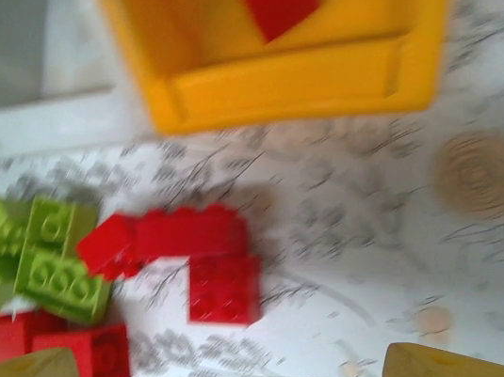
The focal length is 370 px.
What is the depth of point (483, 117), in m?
0.16
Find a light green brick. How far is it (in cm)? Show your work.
Location: (56, 283)
Edge pixels: (54, 313), (70, 257)
Size in pixels = √((70 - 54)² + (313 - 257)²) = 58 px
True size ≈ 3.3 cm
Distance from the camera = focal length × true size / size in pixels = 370 × 3.3 / 58 = 21.1 cm
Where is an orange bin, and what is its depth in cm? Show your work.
Location: (365, 54)
Edge pixels: (130, 65), (438, 65)
Size in pixels = 438 - 130 = 308 px
True size ≈ 11.8 cm
Distance from the camera = focal length × true size / size in pixels = 370 × 11.8 / 308 = 14.2 cm
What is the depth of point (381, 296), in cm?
16.5
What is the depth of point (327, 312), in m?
0.17
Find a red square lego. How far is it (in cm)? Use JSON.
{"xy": [101, 349], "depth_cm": 18.8}
